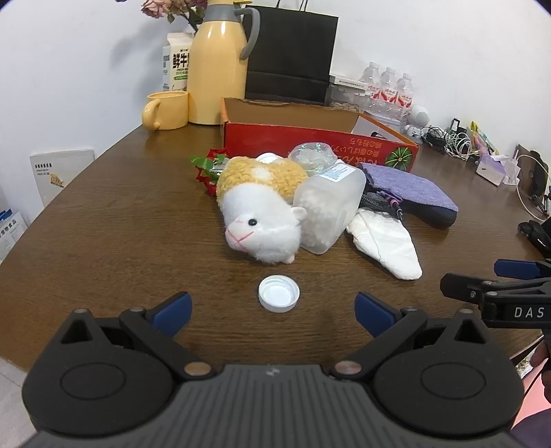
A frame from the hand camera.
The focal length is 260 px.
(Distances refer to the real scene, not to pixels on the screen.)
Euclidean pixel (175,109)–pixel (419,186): 19.2 inches
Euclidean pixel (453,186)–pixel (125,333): 24.2 inches
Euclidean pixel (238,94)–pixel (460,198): 20.8 inches
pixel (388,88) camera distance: 26.9 inches
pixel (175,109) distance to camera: 18.9 inches
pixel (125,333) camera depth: 3.1 inches
